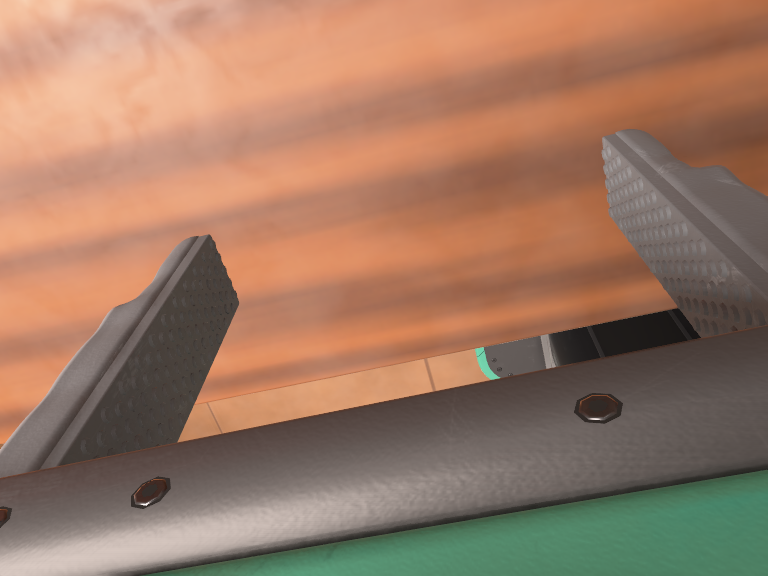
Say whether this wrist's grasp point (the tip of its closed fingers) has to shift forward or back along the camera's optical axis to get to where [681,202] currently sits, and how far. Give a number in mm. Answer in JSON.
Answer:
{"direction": "back", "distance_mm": 58}

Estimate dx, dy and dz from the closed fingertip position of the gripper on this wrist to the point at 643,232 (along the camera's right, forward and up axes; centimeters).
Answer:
(5.3, -3.6, -0.5)

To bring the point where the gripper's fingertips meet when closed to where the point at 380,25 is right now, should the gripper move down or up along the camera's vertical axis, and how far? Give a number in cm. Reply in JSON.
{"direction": "up", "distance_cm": 9.5}

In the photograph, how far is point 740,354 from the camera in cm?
6.8

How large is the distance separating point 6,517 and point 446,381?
1.36 m

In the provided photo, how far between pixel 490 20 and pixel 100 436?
23.5cm

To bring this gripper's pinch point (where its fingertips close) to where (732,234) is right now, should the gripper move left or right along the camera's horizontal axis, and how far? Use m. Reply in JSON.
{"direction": "right", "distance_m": 0.052}

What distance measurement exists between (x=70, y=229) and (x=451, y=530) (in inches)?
12.75

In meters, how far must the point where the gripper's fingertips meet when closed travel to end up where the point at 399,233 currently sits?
0.14

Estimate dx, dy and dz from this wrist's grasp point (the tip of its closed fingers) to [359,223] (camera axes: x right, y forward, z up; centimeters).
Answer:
(-1.9, 14.0, 1.4)

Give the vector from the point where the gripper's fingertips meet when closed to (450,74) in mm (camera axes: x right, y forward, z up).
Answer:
(23, 105, 77)

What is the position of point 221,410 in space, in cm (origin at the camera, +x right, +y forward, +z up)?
(-36.6, 146.8, -27.6)

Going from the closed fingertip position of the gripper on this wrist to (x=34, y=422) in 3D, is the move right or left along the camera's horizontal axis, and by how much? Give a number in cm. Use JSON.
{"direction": "left", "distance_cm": 7.0}

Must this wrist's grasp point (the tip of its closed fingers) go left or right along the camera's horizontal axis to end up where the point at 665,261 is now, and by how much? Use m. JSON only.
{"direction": "right", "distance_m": 0.053}

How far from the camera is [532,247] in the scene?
0.33 m

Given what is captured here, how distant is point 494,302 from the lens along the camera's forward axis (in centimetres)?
34.3

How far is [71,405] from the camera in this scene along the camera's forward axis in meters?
0.12

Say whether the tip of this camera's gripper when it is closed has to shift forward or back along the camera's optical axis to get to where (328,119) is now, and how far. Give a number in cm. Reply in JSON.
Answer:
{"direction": "forward", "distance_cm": 11.6}

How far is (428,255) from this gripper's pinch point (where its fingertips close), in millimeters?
148

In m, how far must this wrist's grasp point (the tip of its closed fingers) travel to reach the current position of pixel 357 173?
0.13
